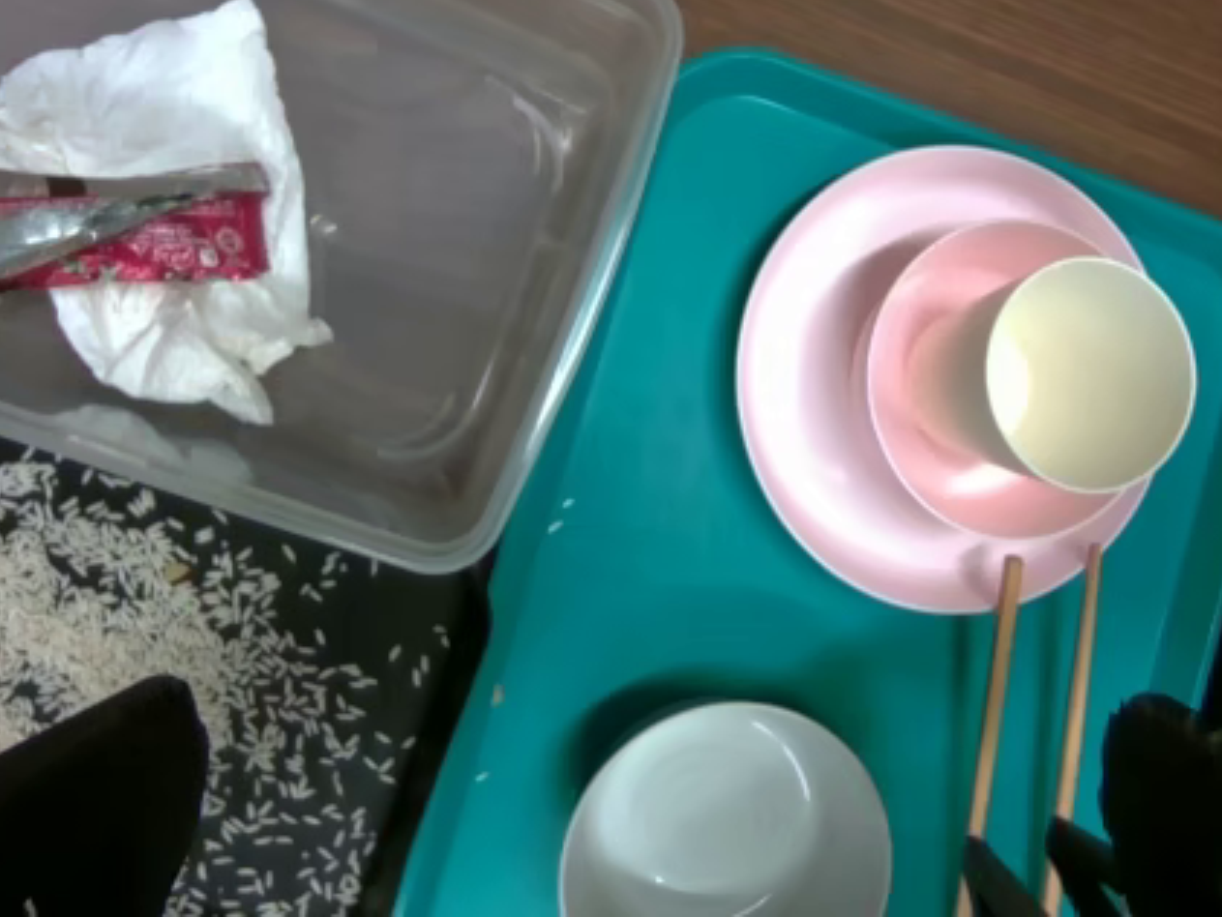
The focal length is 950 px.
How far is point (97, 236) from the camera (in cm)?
27.8
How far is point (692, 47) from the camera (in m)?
0.38
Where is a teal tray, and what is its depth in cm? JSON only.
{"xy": [666, 602], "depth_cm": 37.5}
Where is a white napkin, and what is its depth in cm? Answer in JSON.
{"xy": [155, 103], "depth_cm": 31.8}
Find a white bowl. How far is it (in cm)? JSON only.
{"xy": [730, 819], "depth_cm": 37.4}
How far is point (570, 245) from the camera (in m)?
0.36
